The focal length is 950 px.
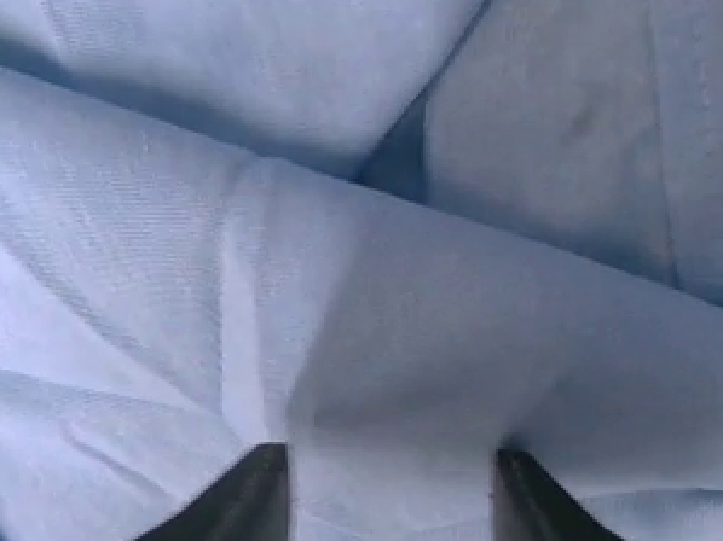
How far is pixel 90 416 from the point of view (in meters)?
0.17

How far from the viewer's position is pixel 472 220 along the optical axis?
14.4cm

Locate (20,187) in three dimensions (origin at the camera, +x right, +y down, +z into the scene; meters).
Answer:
(-0.050, -0.012, 0.144)

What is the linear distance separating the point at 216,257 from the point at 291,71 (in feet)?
0.10

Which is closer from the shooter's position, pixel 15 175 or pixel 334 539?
pixel 15 175

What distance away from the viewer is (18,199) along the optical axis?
0.475ft

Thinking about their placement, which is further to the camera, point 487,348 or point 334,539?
point 334,539

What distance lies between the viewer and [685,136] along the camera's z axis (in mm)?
135

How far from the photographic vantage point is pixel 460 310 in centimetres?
13.3

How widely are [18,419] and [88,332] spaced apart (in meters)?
0.04

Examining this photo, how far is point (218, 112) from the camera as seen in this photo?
143 millimetres

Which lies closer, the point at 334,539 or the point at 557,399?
the point at 557,399

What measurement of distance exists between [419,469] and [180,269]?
4.8 cm

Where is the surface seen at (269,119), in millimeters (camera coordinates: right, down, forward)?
(-13, -22, 142)

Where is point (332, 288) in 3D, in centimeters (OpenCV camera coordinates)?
(-0.4, 0.3, 13.6)

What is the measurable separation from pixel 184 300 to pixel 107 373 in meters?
0.02

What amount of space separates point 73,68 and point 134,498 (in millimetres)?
81

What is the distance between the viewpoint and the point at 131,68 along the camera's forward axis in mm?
143

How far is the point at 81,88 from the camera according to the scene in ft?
0.48

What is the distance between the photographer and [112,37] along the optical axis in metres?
0.14

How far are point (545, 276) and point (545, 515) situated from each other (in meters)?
0.04
